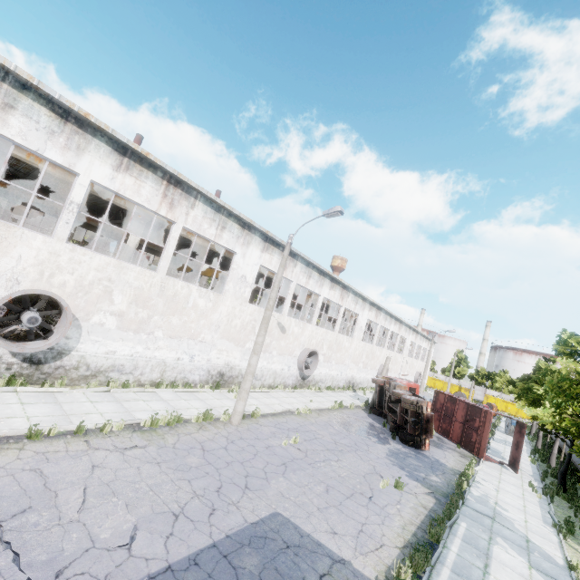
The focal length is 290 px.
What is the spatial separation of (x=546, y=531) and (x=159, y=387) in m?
17.2

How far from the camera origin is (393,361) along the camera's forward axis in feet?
135

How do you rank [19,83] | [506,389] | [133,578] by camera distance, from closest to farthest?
[133,578] < [19,83] < [506,389]

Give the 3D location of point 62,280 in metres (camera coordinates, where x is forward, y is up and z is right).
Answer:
(11.02, 0.36, -8.62)

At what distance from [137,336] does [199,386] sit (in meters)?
4.68

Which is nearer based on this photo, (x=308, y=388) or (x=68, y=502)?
(x=68, y=502)

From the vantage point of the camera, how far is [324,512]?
829 centimetres

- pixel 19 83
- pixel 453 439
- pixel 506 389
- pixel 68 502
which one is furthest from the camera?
pixel 506 389

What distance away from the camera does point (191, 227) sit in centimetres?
1470

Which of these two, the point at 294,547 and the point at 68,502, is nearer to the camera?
the point at 68,502

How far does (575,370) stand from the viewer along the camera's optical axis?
17.2m

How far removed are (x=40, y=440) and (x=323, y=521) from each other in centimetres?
791

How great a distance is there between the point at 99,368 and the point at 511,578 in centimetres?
1549

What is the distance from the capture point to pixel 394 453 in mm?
15109

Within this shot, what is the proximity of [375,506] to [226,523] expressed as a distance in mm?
5295

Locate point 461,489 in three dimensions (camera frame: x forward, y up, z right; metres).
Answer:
(12.15, -8.37, 7.19)

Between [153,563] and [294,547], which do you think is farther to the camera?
[294,547]

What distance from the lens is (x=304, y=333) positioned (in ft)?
77.5

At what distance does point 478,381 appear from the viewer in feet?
241

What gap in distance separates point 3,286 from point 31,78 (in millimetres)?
6829

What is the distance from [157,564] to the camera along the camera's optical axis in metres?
5.27

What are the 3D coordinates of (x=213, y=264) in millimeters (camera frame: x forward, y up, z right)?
(37562, 3345, -9919)

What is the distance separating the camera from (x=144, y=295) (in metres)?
13.4
